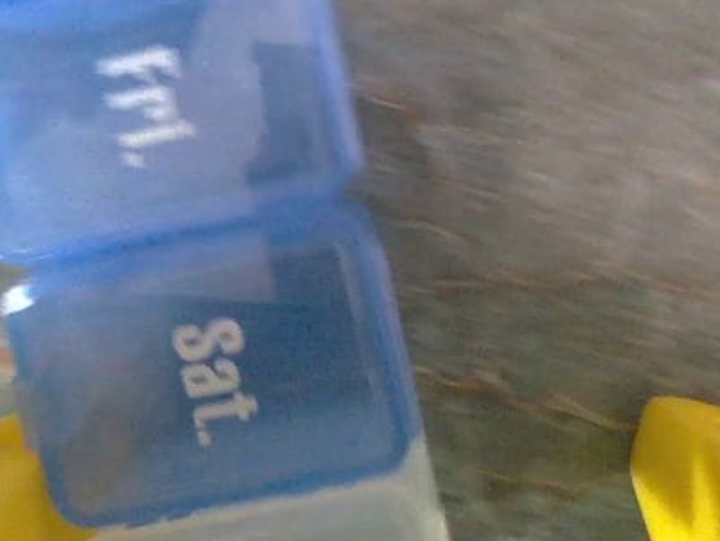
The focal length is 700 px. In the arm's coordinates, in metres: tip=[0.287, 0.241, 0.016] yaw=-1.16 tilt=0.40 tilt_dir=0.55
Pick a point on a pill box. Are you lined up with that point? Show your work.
Pill box: pixel (148, 85)
Where the gripper would land: (383, 432)
Gap right in the picture ≈ -0.022 m
Gap up in the picture ≈ 0.045 m
Picture right, in the arm's axes = (cos(yaw), sin(yaw)) = (cos(-1.16), sin(-1.16)) = (0.399, -0.917)
Picture up, in the arm's axes = (-sin(yaw), cos(yaw)) = (0.917, 0.399)
Move = gap right × picture right + gap up × picture up = -0.022 × (0.399, -0.917) + 0.045 × (0.917, 0.399) = (0.032, 0.038) m
Goal = tip + move = (0.287, 0.241) + (0.032, 0.038) = (0.319, 0.279) m
Length of the move = √(0.032² + 0.038²) = 0.050 m
Lined up (within 0.02 m)? 0.050 ≥ 0.02, so no
